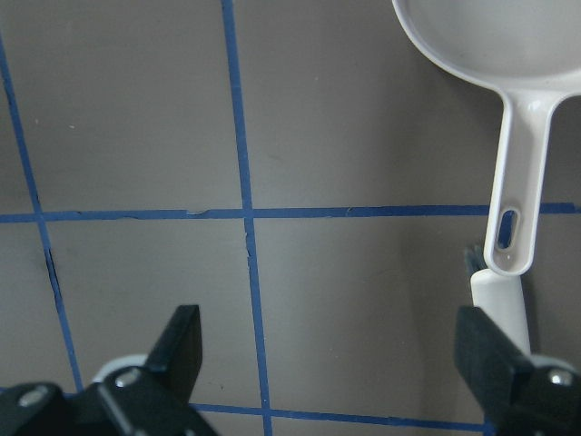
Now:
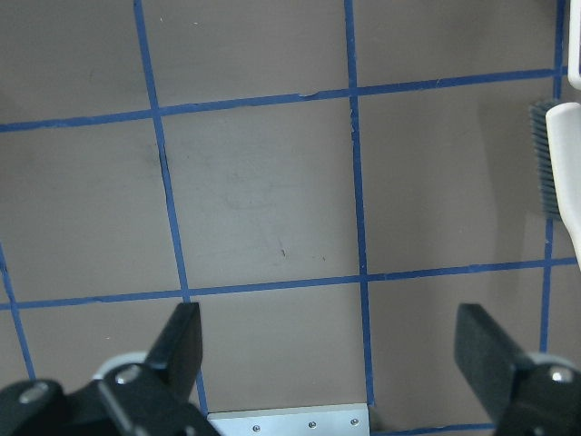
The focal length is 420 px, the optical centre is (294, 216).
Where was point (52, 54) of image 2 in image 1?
out of view
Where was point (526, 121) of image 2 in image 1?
[462, 266]
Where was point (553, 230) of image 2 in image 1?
hidden
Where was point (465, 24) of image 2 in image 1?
[385, 141]
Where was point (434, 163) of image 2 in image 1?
[345, 301]
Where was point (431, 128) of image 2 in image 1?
[342, 261]
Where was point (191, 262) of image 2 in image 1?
[85, 369]
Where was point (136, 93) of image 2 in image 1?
[19, 195]
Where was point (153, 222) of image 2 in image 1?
[46, 326]
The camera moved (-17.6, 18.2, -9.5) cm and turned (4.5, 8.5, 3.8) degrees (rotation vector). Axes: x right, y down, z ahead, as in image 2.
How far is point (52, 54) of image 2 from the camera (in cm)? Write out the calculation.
In image 1: out of view, so can't triangulate
Estimated depth ≈ 49.8 cm
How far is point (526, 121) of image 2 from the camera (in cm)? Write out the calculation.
In image 1: (462, 266)
Lens distortion: small
Without the rotation = (462, 266) rotated by (-4.5, -8.5, -3.8) degrees = (399, 288)
Parallax in y = 288 − 121 = 167 px
Pixels from centre = 288 − 216 = 72 px
Depth = (focal length × move down − pixels from centre × move ahead) / parallax = (420 × 18.2 − 72 × (-9.5)) / 167 = (7644 − (-684)) / 167 = 8328 / 167 = 49.9 cm
